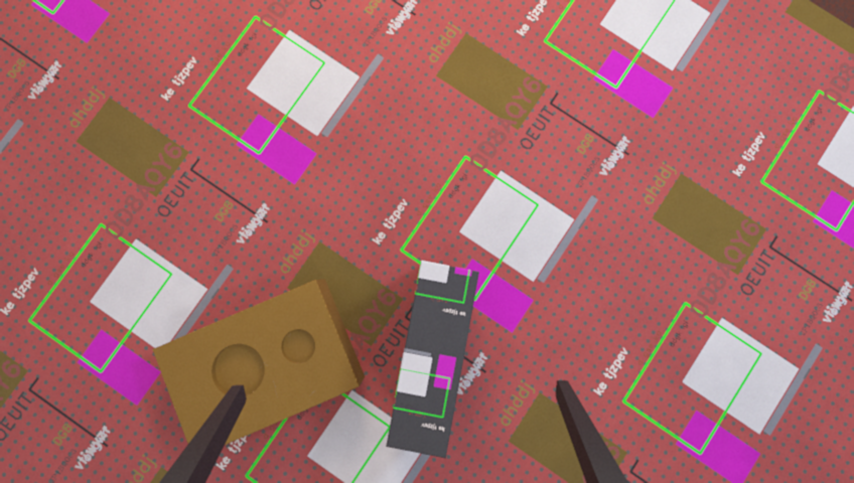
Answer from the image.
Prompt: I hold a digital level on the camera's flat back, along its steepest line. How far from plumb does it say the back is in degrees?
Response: 86

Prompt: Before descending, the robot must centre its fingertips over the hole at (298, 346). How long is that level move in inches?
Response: 3.7

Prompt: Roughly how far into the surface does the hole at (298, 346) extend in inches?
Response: 0.2

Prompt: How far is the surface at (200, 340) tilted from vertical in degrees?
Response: 90

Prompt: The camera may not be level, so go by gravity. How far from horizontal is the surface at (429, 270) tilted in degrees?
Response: 0

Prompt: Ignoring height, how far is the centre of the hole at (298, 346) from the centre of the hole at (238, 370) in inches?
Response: 2.0

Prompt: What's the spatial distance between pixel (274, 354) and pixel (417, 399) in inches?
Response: 5.1

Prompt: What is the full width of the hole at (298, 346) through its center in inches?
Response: 1.0

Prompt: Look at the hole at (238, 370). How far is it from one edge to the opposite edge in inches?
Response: 1.6

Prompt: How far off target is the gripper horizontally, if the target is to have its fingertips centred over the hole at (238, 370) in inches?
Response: 5.6

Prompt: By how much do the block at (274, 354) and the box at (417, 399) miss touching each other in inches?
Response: 1.2

